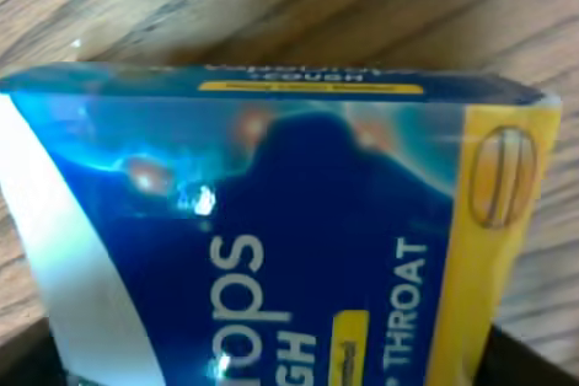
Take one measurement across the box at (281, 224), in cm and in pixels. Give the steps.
Real size ≈ 7.2 cm
Endpoints: (16, 224), (526, 224)
Size in the image = 526 - 16 = 510 px
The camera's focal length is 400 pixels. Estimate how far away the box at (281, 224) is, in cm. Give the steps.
Depth = focal length · real size / size in the image = 400 · 7.2 / 510 = 5.6 cm
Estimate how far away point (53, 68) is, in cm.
6.9
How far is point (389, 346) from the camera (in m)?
0.060
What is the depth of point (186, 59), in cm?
8.3
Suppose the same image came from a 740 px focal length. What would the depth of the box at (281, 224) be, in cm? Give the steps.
Depth = focal length · real size / size in the image = 740 · 7.2 / 510 = 10.4 cm
